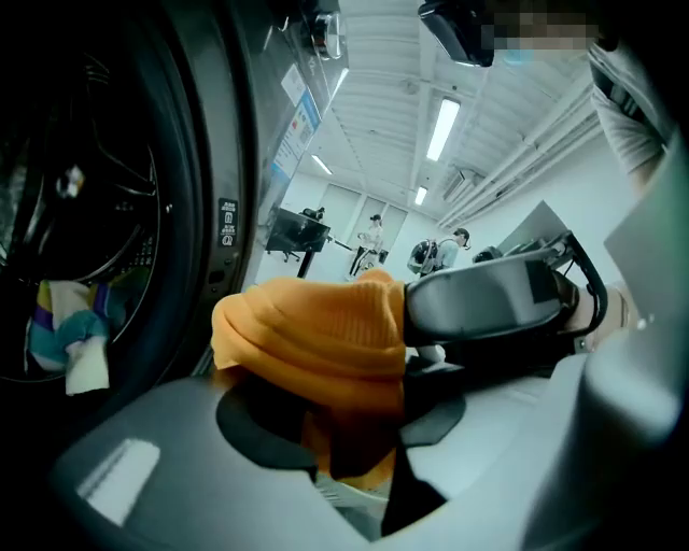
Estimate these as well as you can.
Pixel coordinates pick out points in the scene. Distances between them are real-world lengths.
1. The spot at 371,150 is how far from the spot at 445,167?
Approximately 1.6m
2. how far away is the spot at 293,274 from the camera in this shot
Approximately 2.5m
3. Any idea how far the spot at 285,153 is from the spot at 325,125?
Approximately 3.9m
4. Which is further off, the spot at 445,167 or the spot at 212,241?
The spot at 445,167
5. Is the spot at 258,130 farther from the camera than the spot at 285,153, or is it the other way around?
The spot at 285,153
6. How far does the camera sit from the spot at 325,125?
Approximately 2.7m
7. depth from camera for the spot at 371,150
Approximately 3.1m
